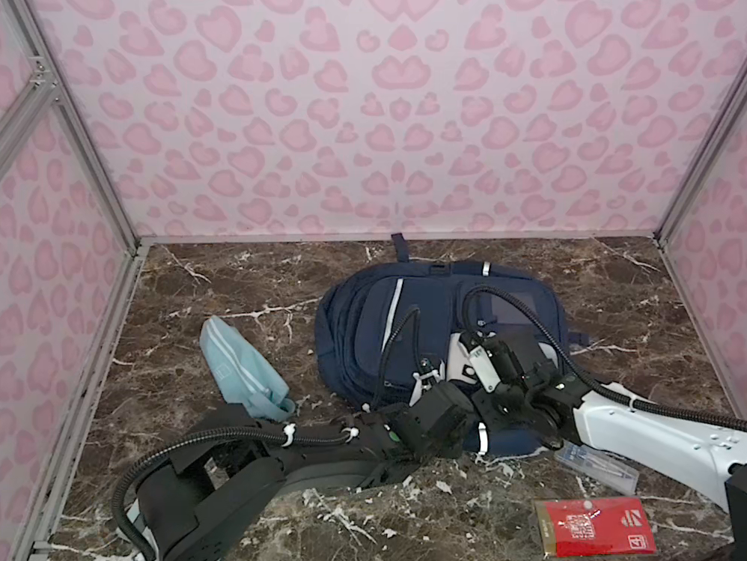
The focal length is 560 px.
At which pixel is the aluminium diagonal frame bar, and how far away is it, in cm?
(39, 88), 91.3 cm
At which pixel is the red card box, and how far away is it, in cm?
(569, 529), 83.5 cm
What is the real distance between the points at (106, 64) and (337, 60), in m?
0.396
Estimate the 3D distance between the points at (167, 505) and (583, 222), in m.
1.063
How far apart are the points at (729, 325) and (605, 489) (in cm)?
44.2
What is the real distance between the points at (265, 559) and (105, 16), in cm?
87.8
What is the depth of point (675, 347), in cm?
104.9
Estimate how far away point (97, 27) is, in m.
0.914
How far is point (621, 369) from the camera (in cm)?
102.0
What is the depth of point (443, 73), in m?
0.983
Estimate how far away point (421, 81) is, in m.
0.994
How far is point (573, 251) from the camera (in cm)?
121.1
